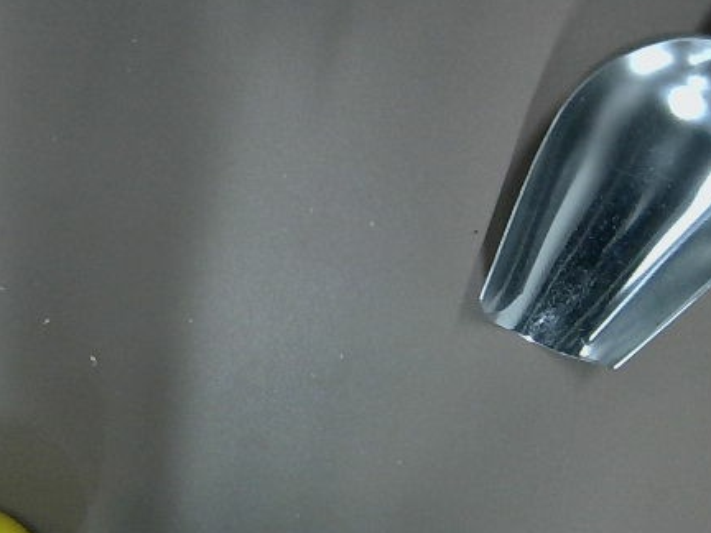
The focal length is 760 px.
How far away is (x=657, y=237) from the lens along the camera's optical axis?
1.037 ft

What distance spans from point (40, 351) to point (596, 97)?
0.871 ft

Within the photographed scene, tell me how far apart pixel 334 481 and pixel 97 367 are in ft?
0.411

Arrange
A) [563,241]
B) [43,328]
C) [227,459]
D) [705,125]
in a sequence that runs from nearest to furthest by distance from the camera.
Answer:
[705,125]
[563,241]
[43,328]
[227,459]

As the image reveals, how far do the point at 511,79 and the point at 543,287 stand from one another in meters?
0.089

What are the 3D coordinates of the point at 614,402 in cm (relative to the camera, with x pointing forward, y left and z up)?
(36.3, -12.2, -6.4)

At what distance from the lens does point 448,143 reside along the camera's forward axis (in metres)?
0.325

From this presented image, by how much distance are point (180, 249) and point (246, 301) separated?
3.8 cm

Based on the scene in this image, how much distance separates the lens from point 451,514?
14.96 inches

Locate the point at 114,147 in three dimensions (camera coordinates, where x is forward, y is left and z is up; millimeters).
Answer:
(322, 103, 51)

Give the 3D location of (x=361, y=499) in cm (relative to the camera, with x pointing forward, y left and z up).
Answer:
(37.6, -0.3, -11.4)

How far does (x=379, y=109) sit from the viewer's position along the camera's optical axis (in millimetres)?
320

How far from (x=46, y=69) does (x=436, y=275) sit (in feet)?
0.619

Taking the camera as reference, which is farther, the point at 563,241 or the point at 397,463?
the point at 397,463

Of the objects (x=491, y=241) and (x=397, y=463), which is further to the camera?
(x=397, y=463)

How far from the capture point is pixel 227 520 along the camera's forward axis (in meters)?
0.378

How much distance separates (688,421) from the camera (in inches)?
14.45

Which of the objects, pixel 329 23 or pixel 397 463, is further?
pixel 397 463

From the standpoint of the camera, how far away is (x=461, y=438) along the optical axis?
1.206 feet

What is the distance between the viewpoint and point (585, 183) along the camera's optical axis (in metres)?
0.310

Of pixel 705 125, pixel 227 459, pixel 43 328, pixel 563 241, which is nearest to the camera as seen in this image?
pixel 705 125

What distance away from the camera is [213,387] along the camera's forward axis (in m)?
0.356

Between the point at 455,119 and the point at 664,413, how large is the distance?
6.84 inches
